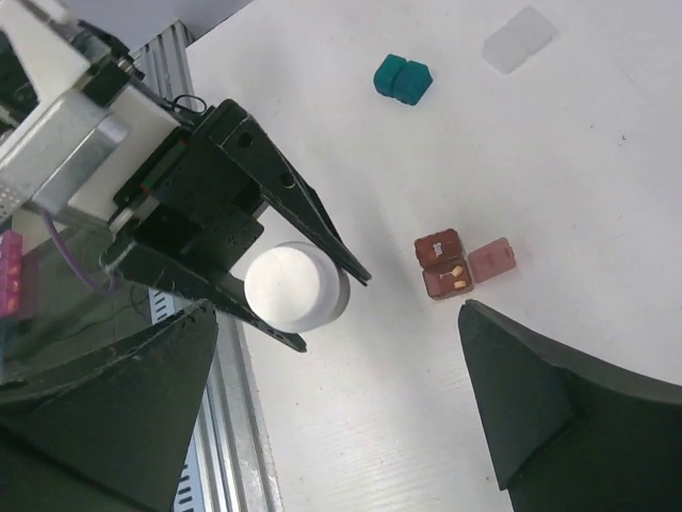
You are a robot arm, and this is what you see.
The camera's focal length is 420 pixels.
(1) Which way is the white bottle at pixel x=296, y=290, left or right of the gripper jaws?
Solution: left
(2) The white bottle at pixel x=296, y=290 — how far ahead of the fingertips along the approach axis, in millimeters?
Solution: 36
